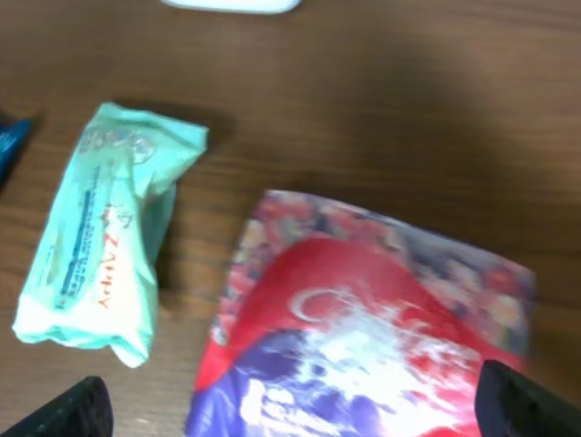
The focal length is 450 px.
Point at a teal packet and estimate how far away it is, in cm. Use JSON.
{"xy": [88, 295], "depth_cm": 19.1}
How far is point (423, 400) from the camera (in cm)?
16.7
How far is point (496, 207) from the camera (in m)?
0.254
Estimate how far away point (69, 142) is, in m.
0.249
